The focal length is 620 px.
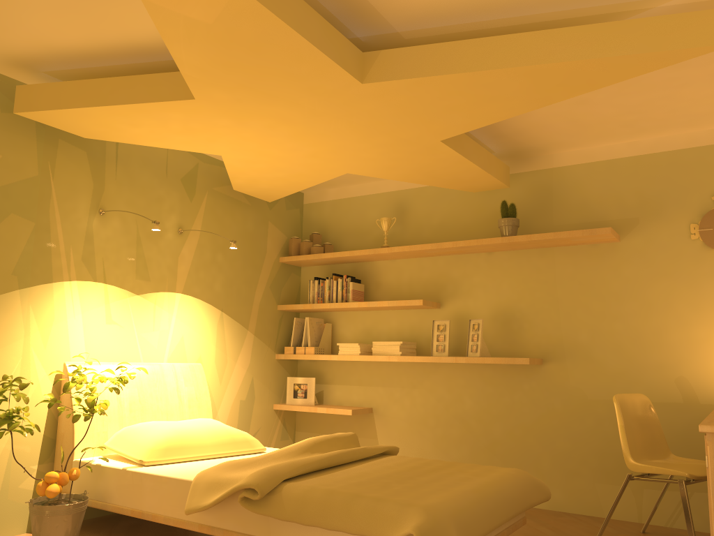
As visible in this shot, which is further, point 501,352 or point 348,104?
point 501,352

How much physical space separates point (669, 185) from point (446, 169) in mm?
1413

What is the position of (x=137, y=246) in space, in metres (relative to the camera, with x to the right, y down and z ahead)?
(-1.41, -0.14, 3.96)

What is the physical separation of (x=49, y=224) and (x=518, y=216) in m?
3.04

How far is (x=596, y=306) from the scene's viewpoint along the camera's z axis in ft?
13.3

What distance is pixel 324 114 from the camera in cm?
310

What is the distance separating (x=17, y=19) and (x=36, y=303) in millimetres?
1464

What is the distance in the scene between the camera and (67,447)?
10.9 feet

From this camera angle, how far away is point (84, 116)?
3200 millimetres

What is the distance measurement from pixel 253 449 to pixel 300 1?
2434 mm

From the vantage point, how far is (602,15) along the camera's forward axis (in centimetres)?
262

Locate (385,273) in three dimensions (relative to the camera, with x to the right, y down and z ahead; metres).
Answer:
(0.23, 0.04, 4.94)

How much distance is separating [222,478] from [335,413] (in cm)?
202

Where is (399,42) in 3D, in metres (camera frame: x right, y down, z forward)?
(0.20, -1.05, 2.88)

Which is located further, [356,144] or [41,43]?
[356,144]

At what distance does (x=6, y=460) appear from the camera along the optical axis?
10.5 feet

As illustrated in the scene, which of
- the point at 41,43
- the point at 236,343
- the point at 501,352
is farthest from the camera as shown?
the point at 236,343

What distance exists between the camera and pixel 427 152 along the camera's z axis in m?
3.64

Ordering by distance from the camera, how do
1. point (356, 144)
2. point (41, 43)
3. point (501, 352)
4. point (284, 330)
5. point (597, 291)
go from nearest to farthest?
point (41, 43) < point (356, 144) < point (597, 291) < point (501, 352) < point (284, 330)

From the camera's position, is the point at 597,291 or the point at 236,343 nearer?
the point at 597,291

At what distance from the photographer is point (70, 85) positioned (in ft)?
10.3

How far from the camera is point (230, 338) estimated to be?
15.1ft

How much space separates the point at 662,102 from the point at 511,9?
54.4 inches
